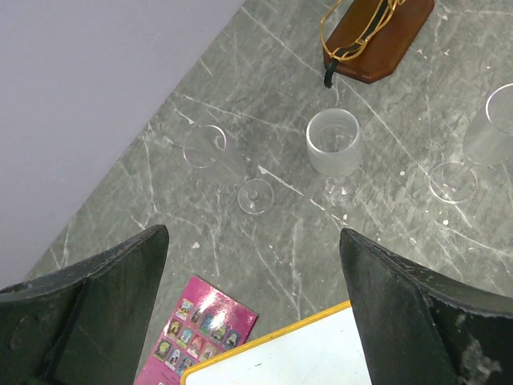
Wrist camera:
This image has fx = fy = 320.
distance, fingertips to the pink booklet near 209,324	41 cm
remaining TCP advance to the whiteboard near 321,352	1 cm
the whiteboard near 321,352 lateral side vs the fingertips	right
